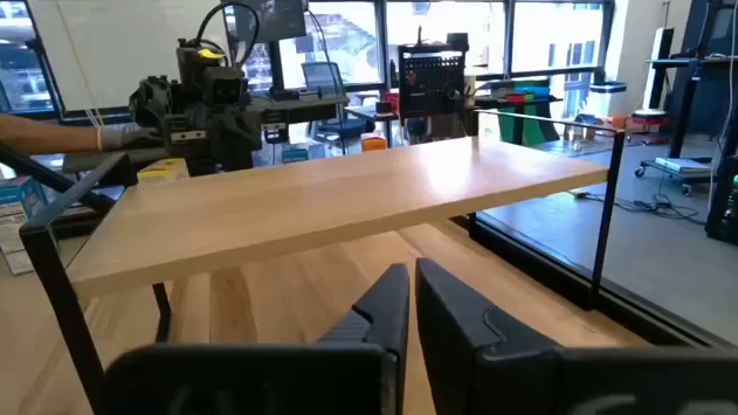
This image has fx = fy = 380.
Check if the spot at (257, 232) is closer to camera than the spot at (415, 326). Write 1 for yes and 0 for no.
=> 1
For this photo, is the spot at (380, 36) or the spot at (545, 232) closer to the camera?
=> spot at (545, 232)
Say which is nearer to the lens: the spot at (609, 113) or the spot at (657, 222).
=> spot at (657, 222)
is the camera less than 2 meters away from the spot at (8, 92)
Write 1 for yes and 0 for no.
=> 0
what is distance between the spot at (545, 232) and the spot at (380, 36)
(Unit: m) Leave out the unit.
=> 2.42
